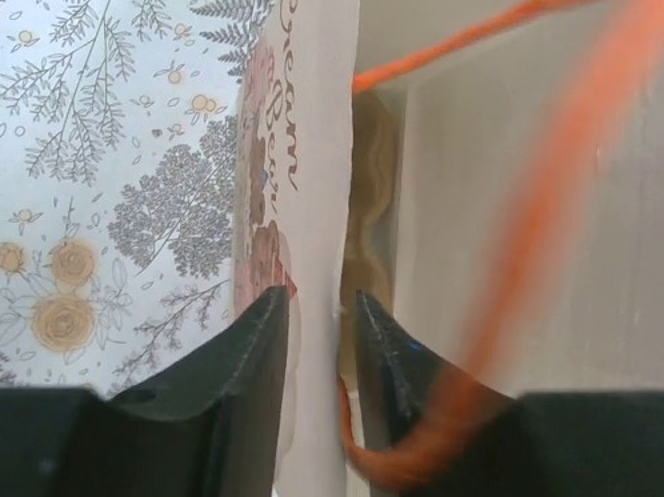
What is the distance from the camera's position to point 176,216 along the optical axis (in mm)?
369

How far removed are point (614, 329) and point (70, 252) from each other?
324 mm

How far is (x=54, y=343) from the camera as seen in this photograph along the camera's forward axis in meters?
0.35

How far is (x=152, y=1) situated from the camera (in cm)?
35.5

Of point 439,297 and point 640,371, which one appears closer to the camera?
point 640,371

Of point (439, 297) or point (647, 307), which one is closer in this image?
point (647, 307)

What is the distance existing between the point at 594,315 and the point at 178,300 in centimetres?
27.2

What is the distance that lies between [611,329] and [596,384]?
0.02m

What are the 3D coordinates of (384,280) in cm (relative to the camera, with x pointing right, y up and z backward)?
(3.8, -2.3, -38.1)

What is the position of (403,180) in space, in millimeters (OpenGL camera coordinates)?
(51, 48, -372)

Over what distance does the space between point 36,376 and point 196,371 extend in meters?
0.32

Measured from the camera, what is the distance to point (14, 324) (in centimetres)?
34.3

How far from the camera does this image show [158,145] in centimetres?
36.3

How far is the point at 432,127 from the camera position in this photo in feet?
1.12

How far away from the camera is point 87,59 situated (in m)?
0.35

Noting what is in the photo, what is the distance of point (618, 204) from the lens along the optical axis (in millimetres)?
195

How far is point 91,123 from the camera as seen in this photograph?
0.35 m

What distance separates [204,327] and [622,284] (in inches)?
10.88

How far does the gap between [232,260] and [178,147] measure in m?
0.09

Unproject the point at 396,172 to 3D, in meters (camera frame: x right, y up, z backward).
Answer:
(0.047, 0.055, -0.382)

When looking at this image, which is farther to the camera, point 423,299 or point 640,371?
point 423,299

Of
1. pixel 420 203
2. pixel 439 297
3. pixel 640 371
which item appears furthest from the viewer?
pixel 420 203

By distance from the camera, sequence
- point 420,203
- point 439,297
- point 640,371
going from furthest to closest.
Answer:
point 420,203
point 439,297
point 640,371
